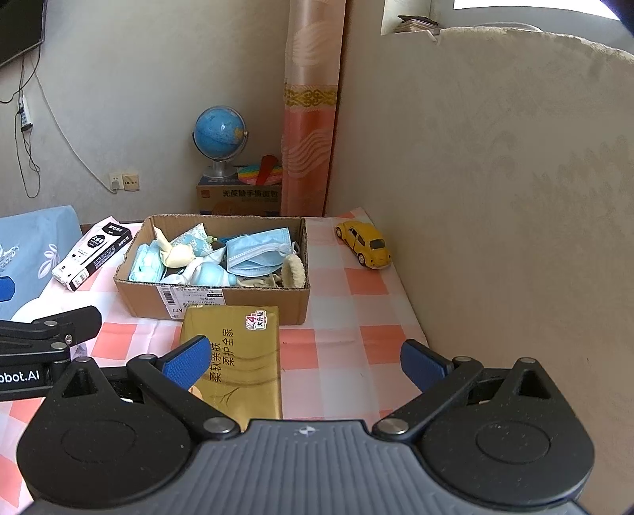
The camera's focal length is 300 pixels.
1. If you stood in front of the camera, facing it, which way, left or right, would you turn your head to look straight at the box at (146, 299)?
Right.
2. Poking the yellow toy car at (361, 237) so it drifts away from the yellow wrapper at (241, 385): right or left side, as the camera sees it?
Left.
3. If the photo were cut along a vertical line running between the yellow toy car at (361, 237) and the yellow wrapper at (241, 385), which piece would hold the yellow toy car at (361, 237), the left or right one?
Right.
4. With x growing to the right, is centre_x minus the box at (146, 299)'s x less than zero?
No.
